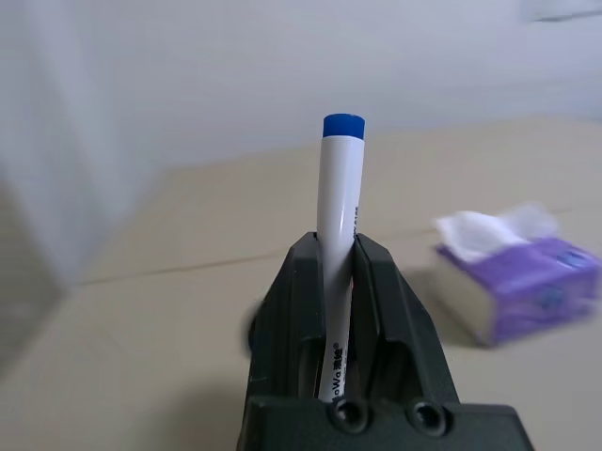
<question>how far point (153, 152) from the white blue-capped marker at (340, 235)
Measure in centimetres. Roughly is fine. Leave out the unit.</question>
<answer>94</answer>
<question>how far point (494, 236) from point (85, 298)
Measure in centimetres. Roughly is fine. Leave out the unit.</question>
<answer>52</answer>
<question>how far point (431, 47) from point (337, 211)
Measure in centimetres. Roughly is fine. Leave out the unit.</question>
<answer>95</answer>
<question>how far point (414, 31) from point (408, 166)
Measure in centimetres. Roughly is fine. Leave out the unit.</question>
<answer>38</answer>
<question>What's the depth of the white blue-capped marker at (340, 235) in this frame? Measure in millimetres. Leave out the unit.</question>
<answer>120</answer>
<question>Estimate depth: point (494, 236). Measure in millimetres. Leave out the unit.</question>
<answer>346</answer>
